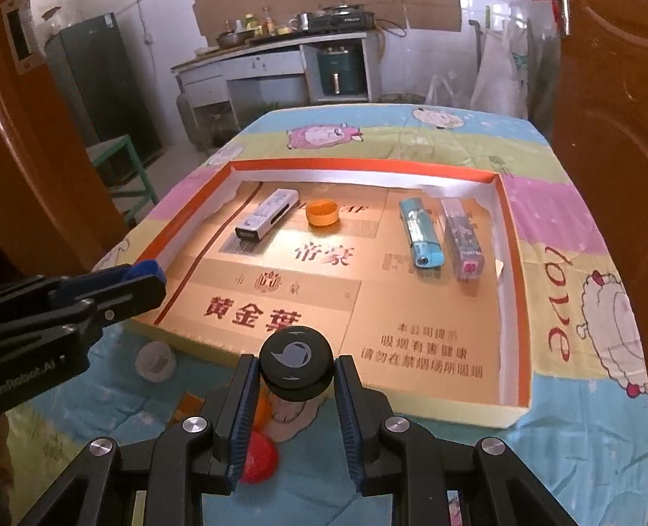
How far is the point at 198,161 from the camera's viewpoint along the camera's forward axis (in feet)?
7.075

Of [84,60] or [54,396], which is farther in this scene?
[84,60]

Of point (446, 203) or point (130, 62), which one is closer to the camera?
point (446, 203)

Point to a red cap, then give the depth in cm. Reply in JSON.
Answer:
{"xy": [258, 456], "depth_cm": 14.1}

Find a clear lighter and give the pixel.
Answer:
(462, 240)

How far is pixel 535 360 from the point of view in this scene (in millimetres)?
168

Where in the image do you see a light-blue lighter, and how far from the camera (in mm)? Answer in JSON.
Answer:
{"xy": [418, 233], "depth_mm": 244}

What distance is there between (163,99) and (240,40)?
126.4cm

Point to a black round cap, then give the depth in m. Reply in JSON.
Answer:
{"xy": [296, 356], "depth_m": 0.118}

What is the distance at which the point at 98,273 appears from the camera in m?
0.156

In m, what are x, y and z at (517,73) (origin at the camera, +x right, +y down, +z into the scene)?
(0.803, -0.780, 0.951)

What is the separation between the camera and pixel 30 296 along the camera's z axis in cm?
12.2

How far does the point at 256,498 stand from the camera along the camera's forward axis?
0.434ft

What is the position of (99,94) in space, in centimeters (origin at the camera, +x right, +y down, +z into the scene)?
(-169.0, -135.1, 174.3)

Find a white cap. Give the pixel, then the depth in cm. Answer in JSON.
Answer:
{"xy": [155, 361], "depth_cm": 19.5}

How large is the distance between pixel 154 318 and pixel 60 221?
0.173m

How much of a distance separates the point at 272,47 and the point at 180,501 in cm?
176.9

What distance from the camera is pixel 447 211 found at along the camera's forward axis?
25.1cm

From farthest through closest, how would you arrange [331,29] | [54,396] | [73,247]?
1. [331,29]
2. [73,247]
3. [54,396]

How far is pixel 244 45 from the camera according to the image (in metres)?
1.419

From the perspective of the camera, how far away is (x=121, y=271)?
16.7 centimetres

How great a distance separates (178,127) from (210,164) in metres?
2.524
